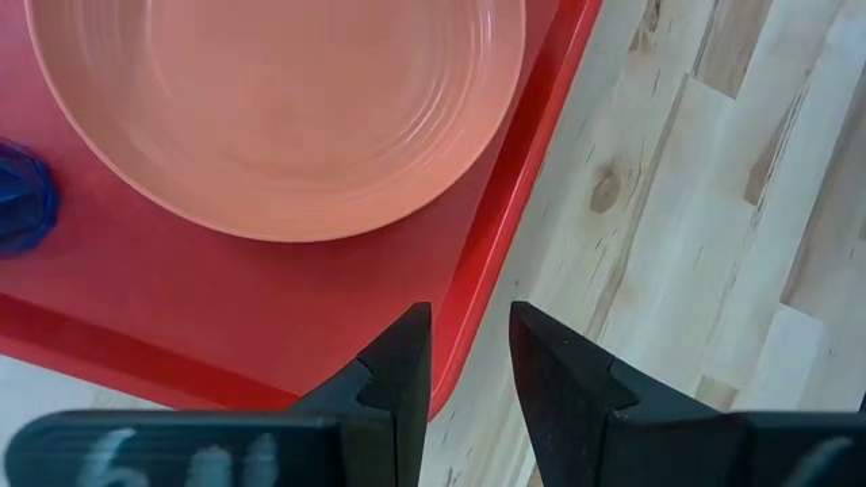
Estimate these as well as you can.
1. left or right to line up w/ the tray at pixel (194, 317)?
left
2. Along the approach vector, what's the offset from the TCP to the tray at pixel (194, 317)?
about 12.6 cm
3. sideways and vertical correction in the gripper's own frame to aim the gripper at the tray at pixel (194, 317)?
left by 15.1 cm, then down by 6.8 cm
